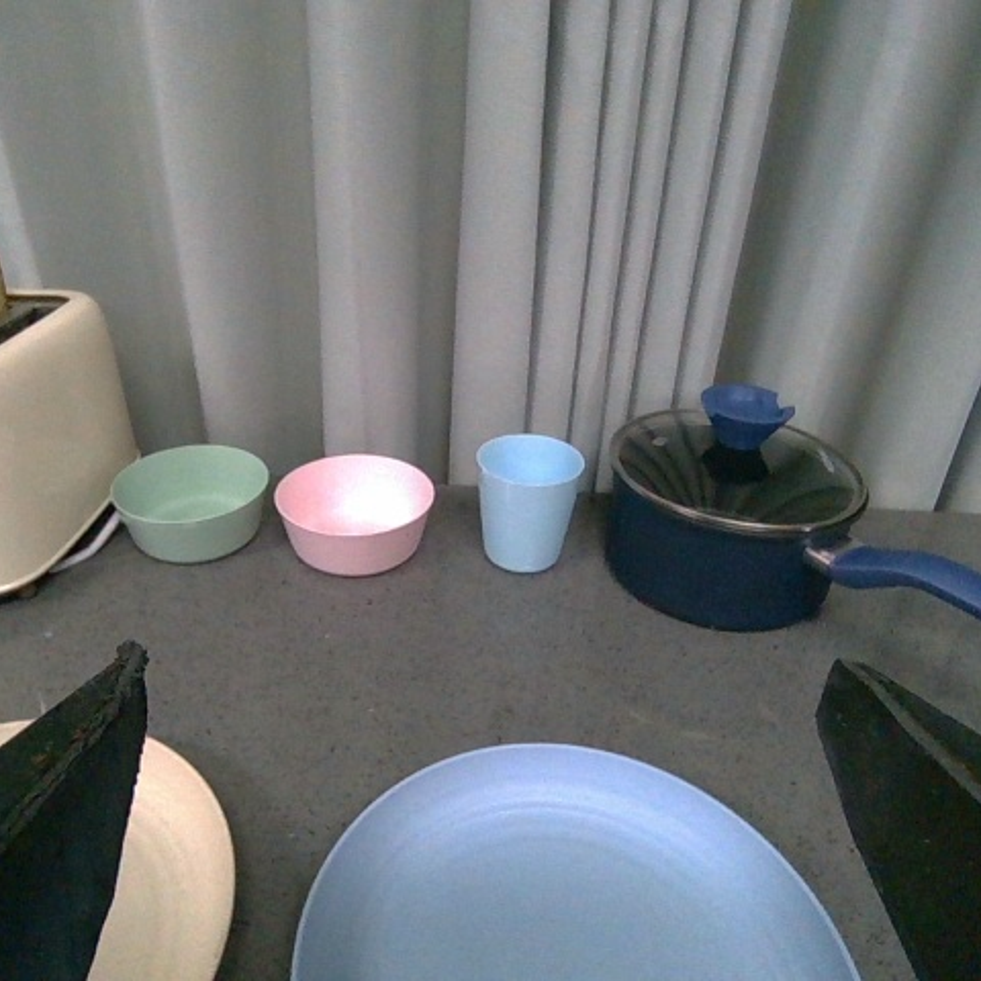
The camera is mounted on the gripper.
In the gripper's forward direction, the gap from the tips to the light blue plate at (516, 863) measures 16.7cm.
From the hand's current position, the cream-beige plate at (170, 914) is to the left.
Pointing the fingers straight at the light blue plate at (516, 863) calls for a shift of 4.1cm right and 26.7cm down.
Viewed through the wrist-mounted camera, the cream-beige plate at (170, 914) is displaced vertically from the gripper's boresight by 25.8cm down.
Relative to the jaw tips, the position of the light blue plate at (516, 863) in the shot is lower.
